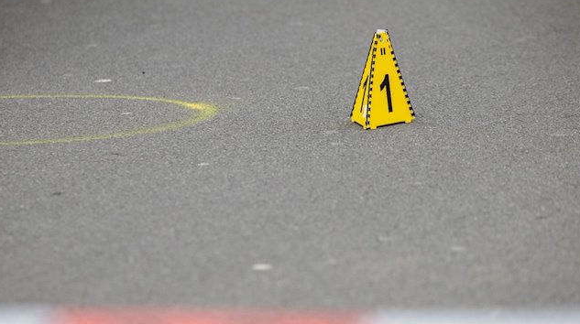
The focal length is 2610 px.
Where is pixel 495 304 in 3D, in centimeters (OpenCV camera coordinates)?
(79, 55, 999)

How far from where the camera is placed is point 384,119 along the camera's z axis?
52.1 ft

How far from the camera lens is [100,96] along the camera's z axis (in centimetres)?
1803

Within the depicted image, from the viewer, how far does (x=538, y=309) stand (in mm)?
9876

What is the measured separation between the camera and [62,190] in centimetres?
1352

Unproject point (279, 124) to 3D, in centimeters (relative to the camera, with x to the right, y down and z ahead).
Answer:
(-7, -23, 1614)

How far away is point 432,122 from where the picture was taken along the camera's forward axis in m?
16.1

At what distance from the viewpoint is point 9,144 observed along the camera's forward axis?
51.2ft

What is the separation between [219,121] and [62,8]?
29.3 feet

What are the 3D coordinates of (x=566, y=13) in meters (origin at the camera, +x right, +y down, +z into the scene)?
(2.42, -1.30, 22.89)

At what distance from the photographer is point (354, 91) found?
17836 mm

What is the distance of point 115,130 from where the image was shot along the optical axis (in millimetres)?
16105

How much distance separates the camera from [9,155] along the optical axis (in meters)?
15.1
